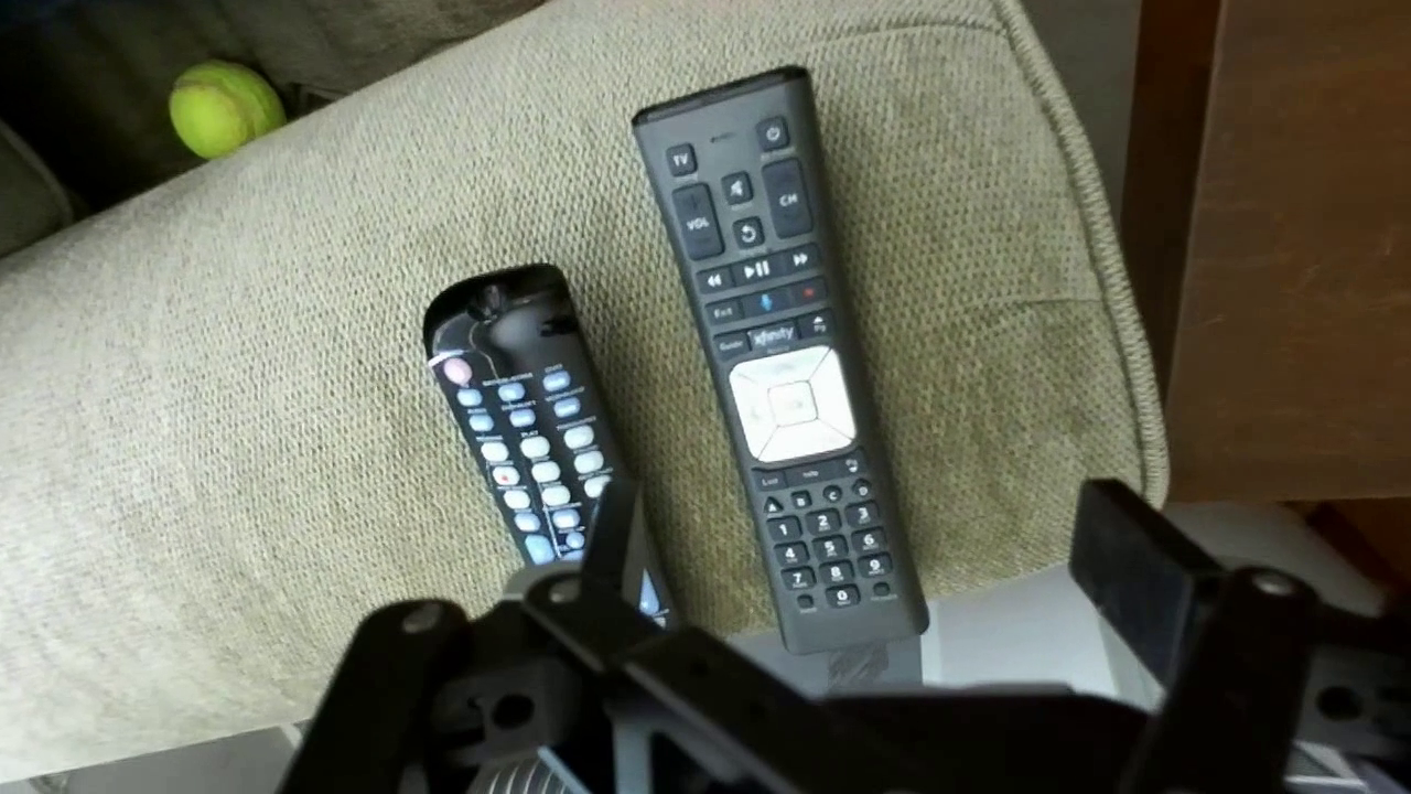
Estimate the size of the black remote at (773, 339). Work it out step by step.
Real span ≈ 18.3 cm
Edge pixels: (718, 88), (841, 646)
Apparent span = √((841 - 718)² + (646 - 88)²) = 571 px
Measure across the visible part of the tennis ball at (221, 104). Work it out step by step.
Real span ≈ 6.1 cm
Edge pixels: (176, 128), (265, 81)
Apparent span = √((265 - 176)² + (128 - 81)²) = 101 px
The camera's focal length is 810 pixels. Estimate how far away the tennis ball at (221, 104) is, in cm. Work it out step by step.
Depth = focal length · real span / apparent span = 810 · 6.1 / 101 = 48.9 cm
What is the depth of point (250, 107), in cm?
50.1
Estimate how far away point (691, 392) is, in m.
0.27
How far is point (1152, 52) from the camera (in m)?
0.40
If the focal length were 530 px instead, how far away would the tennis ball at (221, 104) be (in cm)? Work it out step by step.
Depth = focal length · real span / apparent span = 530 · 6.1 / 101 = 32.0 cm
